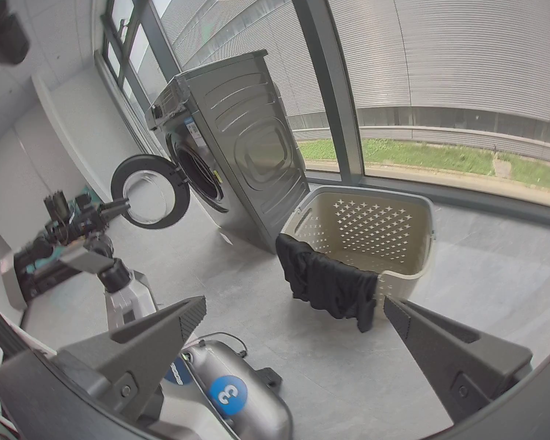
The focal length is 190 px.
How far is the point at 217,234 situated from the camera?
127.4 cm

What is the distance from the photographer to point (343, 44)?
57.6 cm

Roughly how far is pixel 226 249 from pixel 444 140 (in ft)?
4.129

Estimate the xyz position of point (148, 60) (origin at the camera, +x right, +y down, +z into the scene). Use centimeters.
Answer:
(-158.3, -186.4, 159.8)

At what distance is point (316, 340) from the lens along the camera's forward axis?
60.1cm

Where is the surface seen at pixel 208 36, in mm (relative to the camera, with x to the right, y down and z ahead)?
(-500, -1260, 943)

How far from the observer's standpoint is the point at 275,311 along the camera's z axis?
2.452ft

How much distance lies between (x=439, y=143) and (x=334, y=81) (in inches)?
21.18

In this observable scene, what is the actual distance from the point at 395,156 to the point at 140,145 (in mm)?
4449

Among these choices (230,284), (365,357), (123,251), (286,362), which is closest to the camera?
(365,357)

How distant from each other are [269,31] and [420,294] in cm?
135.9

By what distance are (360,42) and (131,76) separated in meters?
3.190

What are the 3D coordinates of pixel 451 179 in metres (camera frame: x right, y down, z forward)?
(0.850, -0.177, 0.681)

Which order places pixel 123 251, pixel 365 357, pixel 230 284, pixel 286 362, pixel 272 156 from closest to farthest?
1. pixel 365 357
2. pixel 286 362
3. pixel 272 156
4. pixel 230 284
5. pixel 123 251

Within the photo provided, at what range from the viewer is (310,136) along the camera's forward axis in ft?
3.549

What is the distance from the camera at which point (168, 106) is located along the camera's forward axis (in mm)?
528

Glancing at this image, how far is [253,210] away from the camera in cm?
76.4

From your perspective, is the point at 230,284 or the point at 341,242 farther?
the point at 230,284

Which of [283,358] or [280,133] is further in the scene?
[280,133]

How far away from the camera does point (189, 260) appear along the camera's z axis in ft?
3.925

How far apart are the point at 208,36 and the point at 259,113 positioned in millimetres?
992

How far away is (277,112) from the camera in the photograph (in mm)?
718

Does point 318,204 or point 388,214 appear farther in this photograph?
point 318,204
